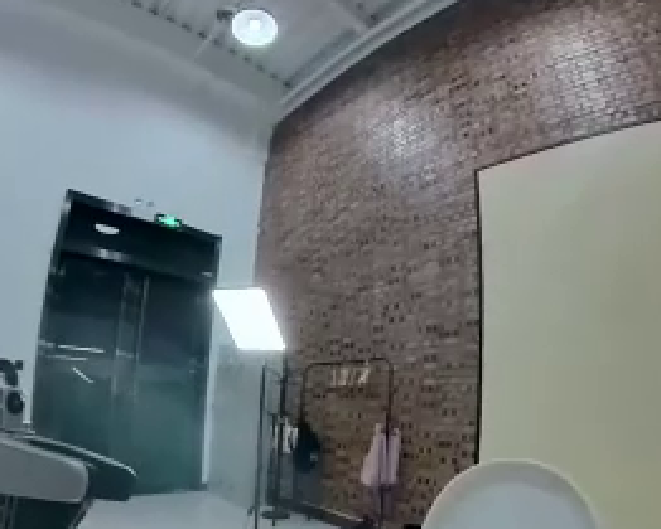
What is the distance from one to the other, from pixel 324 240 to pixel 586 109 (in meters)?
2.636

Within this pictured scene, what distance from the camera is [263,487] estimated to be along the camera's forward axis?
331.5cm

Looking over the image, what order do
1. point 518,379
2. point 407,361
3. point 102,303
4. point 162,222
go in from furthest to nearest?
point 162,222, point 102,303, point 407,361, point 518,379

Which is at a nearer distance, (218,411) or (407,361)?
(407,361)

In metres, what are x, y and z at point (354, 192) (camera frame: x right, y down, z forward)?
(0.239, -0.735, 4.042)

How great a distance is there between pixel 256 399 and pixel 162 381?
1.194m

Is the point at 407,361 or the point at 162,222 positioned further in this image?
the point at 162,222

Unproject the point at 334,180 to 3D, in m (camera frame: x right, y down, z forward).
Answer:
(0.040, -0.929, 4.362)

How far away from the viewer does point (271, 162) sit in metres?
5.569

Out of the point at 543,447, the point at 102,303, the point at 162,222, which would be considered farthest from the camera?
the point at 162,222

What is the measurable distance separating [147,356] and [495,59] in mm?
4486

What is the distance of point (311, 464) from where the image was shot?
3023 mm

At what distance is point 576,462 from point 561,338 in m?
0.294

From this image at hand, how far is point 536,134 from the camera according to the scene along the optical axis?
274.4cm

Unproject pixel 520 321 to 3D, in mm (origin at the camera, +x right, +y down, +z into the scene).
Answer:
(484, 122, 913)

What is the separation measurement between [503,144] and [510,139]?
6.9 cm

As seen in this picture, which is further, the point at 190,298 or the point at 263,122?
the point at 263,122

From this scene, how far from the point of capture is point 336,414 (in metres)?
3.219

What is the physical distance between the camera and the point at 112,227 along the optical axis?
4028 mm

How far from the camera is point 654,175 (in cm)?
78.3

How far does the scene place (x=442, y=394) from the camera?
2548 millimetres

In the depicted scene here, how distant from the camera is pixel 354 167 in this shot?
4186 millimetres

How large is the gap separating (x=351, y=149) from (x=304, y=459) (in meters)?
3.243
